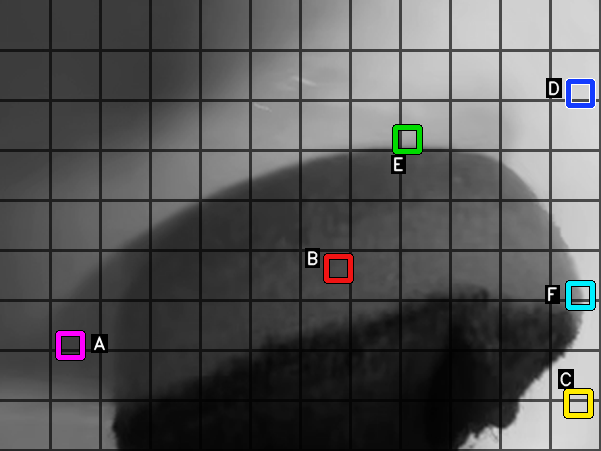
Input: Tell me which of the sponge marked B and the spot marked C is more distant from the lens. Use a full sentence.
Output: Of the sponge marked B and the spot marked C, the more remote from the camera is the spot marked C.
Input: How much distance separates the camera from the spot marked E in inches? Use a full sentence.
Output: Looking through the camera, the spot marked E is about 3.1in away.
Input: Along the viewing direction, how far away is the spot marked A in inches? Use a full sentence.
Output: In camera coordinates, the spot marked A has a depth of 3.3in.
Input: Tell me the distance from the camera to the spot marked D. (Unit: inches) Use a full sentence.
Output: The spot marked D has a depth from the camera of 3.1in.
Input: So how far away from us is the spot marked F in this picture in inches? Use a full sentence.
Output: The spot marked F sits 3.7in from the camera.
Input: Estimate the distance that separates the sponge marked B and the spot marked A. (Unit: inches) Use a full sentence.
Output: The distance separating the sponge marked B and the spot marked A is roughly 1.4in.
